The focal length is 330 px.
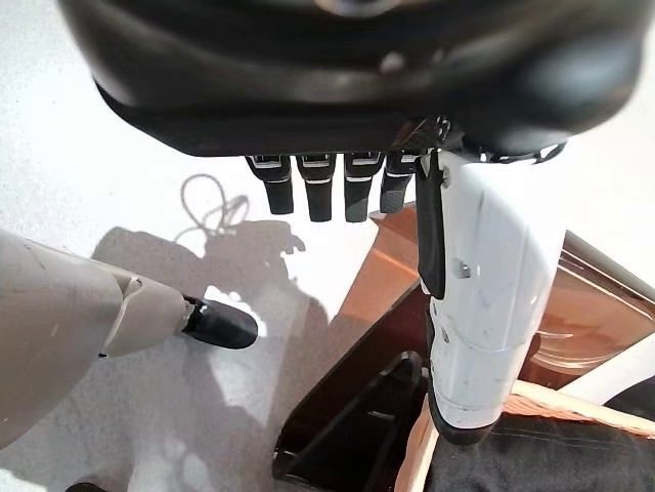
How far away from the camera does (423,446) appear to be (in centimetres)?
21.6

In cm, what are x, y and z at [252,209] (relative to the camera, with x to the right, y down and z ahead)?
(-14.9, -5.5, 58.8)

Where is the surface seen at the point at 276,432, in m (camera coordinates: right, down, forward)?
(-0.096, 0.307, 0.533)

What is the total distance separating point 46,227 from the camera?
0.492 meters

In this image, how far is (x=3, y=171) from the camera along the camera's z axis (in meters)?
0.489

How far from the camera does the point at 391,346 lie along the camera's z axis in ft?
1.346

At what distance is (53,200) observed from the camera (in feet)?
1.642

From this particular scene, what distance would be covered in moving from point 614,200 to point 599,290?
356 millimetres

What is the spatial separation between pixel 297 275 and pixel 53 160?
41.9 cm

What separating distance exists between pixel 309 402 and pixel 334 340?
12.1 cm

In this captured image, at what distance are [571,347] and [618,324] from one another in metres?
0.094

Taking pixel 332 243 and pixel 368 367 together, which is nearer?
pixel 368 367

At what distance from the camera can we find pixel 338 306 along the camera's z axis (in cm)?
60.5

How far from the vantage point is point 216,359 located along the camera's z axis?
528 millimetres

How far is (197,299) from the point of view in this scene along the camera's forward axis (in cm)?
49.8

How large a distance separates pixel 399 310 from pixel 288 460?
0.993ft

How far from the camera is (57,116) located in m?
0.524

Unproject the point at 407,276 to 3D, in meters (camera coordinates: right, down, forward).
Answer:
(0.143, 0.071, 0.662)

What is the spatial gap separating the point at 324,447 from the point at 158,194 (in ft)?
1.488
